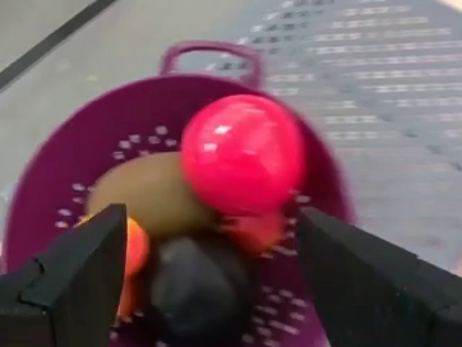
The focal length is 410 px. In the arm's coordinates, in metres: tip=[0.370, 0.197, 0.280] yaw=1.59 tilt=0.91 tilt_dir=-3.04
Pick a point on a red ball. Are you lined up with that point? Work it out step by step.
Red ball: pixel (243, 140)
Going straight down, the gripper lands at: (219, 287)
Gap right in the picture ≈ 0.014 m
Gap up in the picture ≈ 0.051 m
Picture right, in the arm's axes = (cos(yaw), sin(yaw)) = (cos(1.59), sin(1.59)) = (-0.019, 1.000)
Picture up, in the arm's axes = (-sin(yaw), cos(yaw)) = (-1.000, -0.019)
Move = gap right × picture right + gap up × picture up = 0.014 × (-0.019, 1.000) + 0.051 × (-1.000, -0.019) = (-0.051, 0.013) m
Goal = tip + move = (0.370, 0.197) + (-0.051, 0.013) = (0.319, 0.210) m
Length of the move = √((-0.051)² + 0.013²) = 0.053 m
Lined up (within 0.02 m)? 0.053 ≥ 0.02, so no
